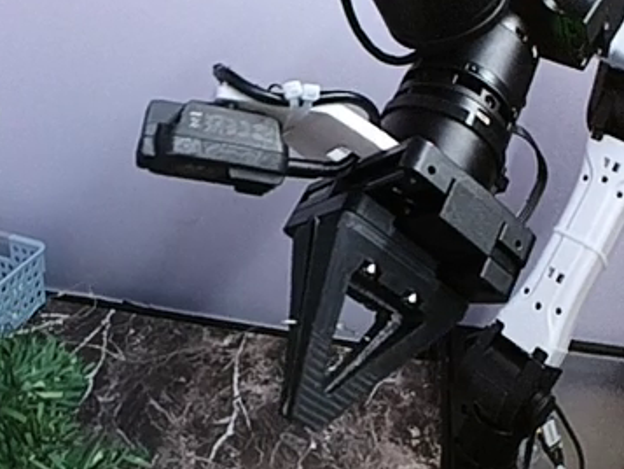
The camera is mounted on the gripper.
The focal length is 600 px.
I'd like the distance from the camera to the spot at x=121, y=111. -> 0.685 m
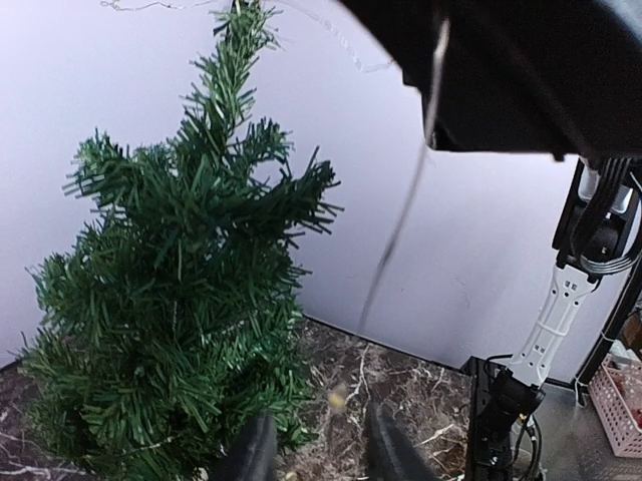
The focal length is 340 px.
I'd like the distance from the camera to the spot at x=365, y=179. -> 0.704 m
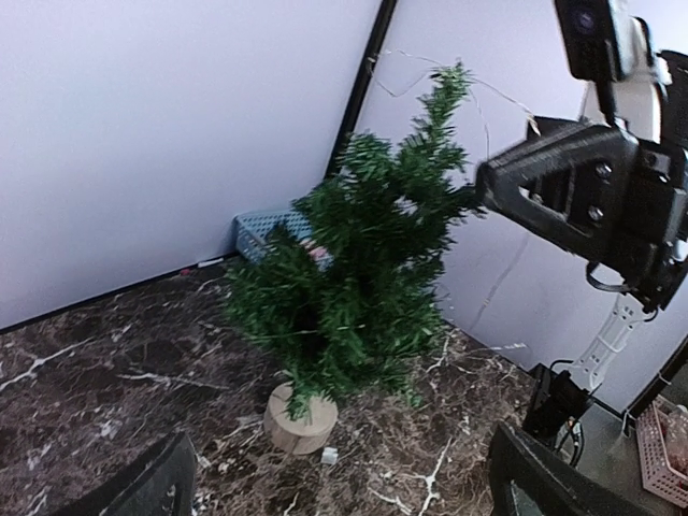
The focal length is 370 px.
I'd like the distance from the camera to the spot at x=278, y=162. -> 0.834 m
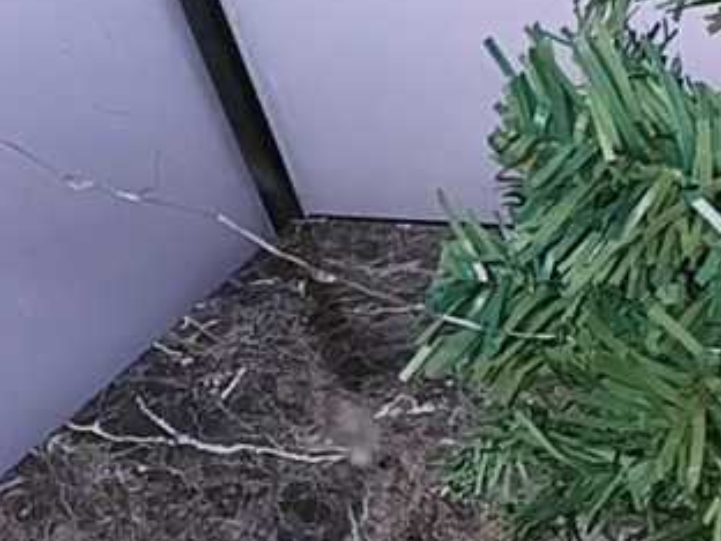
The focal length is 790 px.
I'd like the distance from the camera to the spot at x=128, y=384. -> 0.689 m
